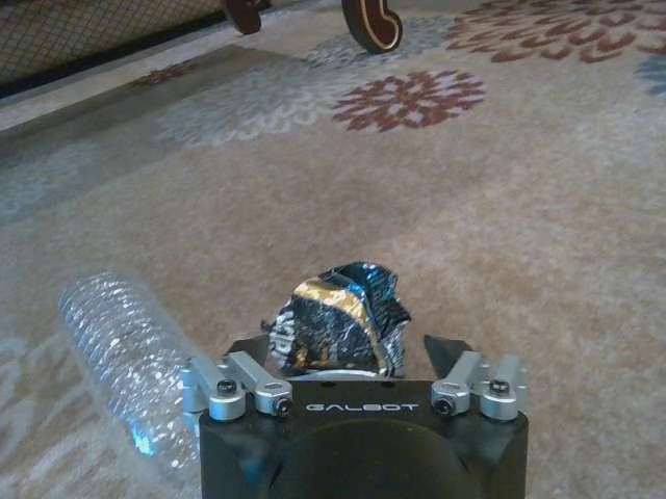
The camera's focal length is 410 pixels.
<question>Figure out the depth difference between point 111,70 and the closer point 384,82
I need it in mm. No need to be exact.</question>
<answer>Roughly 714 millimeters.</answer>
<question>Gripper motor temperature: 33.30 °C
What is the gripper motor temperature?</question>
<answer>The gripper motor temperature is 33.30 °C.</answer>
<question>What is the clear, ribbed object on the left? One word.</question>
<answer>Bottle</answer>
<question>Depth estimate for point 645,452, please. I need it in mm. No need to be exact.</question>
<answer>Roughly 182 millimeters.</answer>
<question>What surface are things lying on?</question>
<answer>A beige carpet with flower patterns</answer>
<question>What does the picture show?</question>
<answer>A robot gripper is held over a patterned carpet, with a crumpled shiny wrapper at its jaws and a clear plastic bottle lying to the left.</answer>
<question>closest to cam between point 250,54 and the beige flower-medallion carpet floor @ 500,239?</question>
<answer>The beige flower-medallion carpet floor @ 500,239.</answer>
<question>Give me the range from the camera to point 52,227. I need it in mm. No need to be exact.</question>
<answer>Roughly 511 millimeters.</answer>
